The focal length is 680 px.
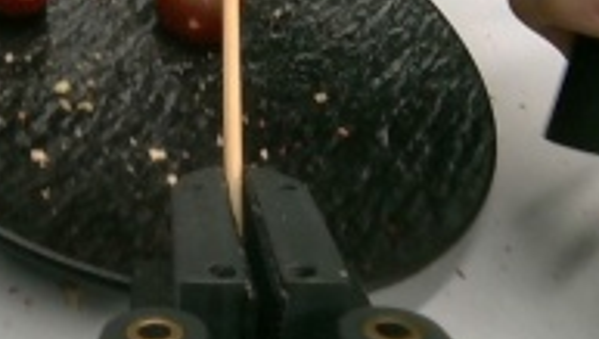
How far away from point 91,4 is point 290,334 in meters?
0.173

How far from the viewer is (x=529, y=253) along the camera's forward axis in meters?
0.231

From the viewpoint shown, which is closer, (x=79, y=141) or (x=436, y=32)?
(x=79, y=141)

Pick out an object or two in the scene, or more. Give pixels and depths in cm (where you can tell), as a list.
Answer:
- thin wooden skewer [228,1]
- board [41,82]: 18.4 cm
- plate [128,125]: 18.6 cm

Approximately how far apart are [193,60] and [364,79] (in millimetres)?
60

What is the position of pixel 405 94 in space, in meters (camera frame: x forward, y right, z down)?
(0.238, 0.034, -0.025)

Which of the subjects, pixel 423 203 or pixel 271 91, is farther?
pixel 271 91

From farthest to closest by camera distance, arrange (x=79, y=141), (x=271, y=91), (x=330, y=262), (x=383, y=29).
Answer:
(x=383, y=29) > (x=271, y=91) > (x=79, y=141) > (x=330, y=262)

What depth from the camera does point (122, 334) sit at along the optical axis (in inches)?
2.68

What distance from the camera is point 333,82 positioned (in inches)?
9.28

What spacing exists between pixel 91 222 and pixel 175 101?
62mm

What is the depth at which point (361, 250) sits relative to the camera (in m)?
0.176

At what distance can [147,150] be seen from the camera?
0.599ft

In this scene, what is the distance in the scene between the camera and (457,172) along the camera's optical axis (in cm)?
21.1

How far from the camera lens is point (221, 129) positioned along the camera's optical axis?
0.201 m

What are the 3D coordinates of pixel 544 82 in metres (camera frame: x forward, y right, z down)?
(0.310, 0.101, -0.036)

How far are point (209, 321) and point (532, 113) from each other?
0.238m

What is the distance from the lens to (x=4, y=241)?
133 mm
